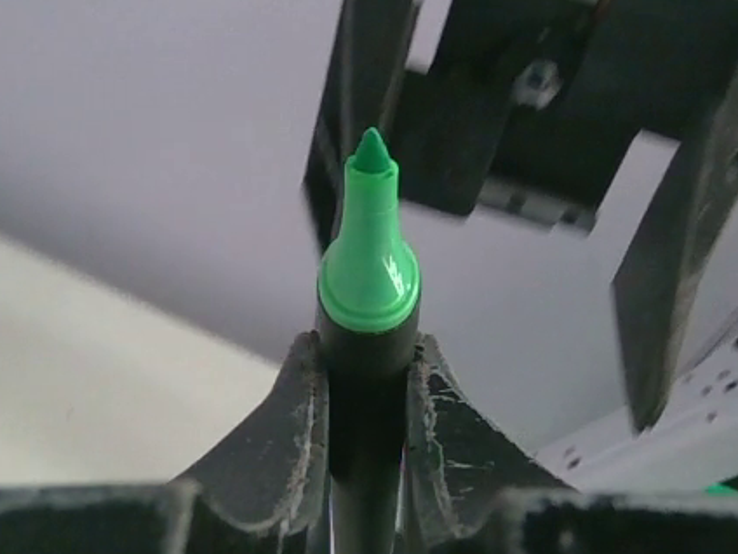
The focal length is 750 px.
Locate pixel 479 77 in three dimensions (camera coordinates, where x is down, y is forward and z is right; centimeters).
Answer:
(-6.5, 24.1, 3.6)

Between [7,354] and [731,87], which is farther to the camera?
[7,354]

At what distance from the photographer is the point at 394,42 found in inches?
8.35

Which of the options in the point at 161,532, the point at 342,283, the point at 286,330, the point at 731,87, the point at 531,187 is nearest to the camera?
the point at 161,532

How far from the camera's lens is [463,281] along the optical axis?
77.0 cm

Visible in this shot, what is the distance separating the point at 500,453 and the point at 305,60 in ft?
2.061

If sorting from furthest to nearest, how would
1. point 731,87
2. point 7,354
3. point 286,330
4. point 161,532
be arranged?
1. point 286,330
2. point 7,354
3. point 731,87
4. point 161,532

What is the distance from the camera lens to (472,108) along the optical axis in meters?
0.244

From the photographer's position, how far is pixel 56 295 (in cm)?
68.3

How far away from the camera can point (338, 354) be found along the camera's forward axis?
4.82 inches

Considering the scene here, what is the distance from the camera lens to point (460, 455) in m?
0.087

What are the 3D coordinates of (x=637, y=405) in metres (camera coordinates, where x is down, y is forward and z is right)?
(0.036, 0.207, 0.075)

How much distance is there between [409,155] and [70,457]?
417 millimetres

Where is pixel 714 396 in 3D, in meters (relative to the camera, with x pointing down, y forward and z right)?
(0.070, 0.437, 0.204)

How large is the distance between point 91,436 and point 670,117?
0.493m

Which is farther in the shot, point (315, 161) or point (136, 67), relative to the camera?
point (136, 67)

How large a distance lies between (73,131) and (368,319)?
675 millimetres

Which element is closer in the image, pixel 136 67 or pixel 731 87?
pixel 731 87

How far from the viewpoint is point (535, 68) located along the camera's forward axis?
240 millimetres

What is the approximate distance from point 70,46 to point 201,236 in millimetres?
213

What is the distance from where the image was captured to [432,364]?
0.411 ft

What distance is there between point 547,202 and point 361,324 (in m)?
0.165

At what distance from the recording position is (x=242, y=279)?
781 millimetres
